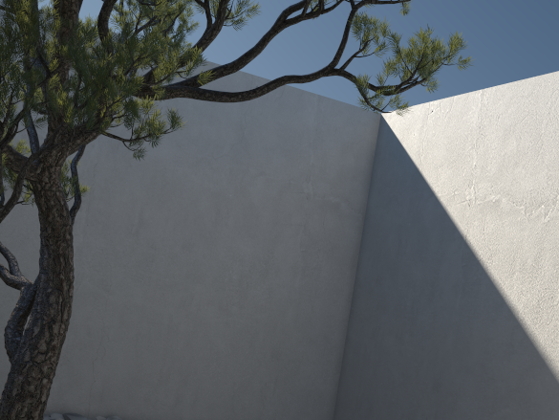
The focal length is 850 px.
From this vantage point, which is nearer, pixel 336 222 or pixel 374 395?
pixel 374 395

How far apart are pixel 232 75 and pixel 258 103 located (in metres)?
0.30

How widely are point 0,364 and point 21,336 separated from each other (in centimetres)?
293

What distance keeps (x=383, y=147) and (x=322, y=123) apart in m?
0.56

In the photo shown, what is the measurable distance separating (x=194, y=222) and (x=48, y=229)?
132 inches

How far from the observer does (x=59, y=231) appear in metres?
3.05

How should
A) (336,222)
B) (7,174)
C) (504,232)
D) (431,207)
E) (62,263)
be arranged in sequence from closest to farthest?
(62,263) < (7,174) < (504,232) < (431,207) < (336,222)

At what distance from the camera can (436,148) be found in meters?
6.43

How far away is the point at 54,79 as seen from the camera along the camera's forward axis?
8.48ft

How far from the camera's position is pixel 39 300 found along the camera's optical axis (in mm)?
2978

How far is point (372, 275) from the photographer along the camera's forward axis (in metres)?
6.83

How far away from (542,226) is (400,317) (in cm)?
147

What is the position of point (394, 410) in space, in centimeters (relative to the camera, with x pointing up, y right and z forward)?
(-149, 86, 620)

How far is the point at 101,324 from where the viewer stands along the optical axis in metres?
6.02

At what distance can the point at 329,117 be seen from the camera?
6969mm

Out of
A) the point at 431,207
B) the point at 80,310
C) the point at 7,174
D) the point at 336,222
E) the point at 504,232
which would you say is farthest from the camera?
the point at 336,222

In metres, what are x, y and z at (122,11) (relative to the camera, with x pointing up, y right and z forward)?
(0.84, -0.67, 3.70)

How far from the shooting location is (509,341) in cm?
533

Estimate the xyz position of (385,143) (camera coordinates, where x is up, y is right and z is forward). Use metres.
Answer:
(0.55, 0.87, 7.05)

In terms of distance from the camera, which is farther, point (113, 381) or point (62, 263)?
point (113, 381)

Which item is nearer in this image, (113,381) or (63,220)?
(63,220)

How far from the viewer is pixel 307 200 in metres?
6.85

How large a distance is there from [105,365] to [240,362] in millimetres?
1076
